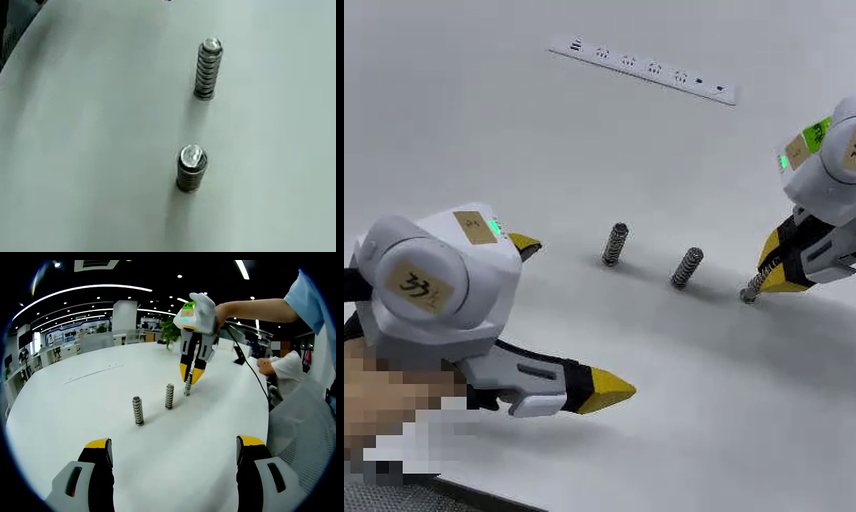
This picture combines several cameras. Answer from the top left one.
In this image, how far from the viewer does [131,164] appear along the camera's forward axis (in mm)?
175

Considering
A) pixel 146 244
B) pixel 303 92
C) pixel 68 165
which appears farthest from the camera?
pixel 303 92

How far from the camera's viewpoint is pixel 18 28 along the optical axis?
0.288 metres

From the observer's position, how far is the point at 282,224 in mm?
150

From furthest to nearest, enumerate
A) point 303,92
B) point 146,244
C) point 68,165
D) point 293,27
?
1. point 293,27
2. point 303,92
3. point 68,165
4. point 146,244

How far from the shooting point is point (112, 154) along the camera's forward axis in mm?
179

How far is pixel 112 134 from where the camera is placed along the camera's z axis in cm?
18.7

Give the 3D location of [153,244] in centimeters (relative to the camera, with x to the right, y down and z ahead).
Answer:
(-1.1, 8.1, 14.9)

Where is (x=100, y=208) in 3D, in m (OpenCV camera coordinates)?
(-0.051, 0.058, 0.162)

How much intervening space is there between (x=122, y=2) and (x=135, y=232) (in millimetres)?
254

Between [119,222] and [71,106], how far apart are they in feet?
0.358

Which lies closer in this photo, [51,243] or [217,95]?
[51,243]

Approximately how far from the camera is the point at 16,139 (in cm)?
19.2

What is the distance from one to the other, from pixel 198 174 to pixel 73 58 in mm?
185

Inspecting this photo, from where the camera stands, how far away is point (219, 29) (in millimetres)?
233

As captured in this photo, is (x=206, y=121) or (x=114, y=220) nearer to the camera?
(x=114, y=220)

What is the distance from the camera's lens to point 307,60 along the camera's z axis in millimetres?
216

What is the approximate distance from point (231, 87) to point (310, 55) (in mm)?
109

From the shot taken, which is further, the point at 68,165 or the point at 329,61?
the point at 329,61

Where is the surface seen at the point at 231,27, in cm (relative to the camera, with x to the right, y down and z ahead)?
(6.4, -10.8, 23.5)

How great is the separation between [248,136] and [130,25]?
0.551 ft

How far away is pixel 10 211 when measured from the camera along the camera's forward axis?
0.537 feet
